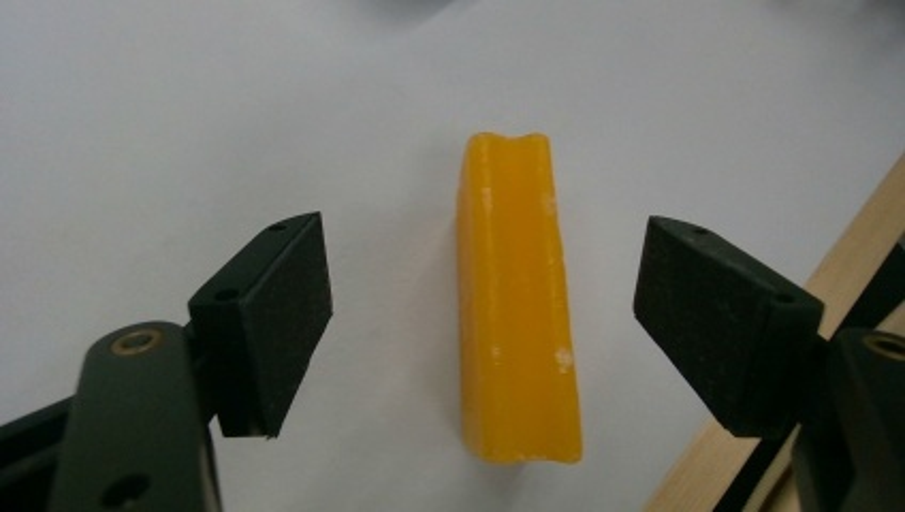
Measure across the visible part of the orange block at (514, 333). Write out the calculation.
True size ≈ 10.2 cm
Edges: (502, 138), (523, 459)
Size in pixels = √((523 − 502)² + (459 − 138)²) = 322 px
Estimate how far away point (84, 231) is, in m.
0.203
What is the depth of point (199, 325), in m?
0.071
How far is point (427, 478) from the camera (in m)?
0.182
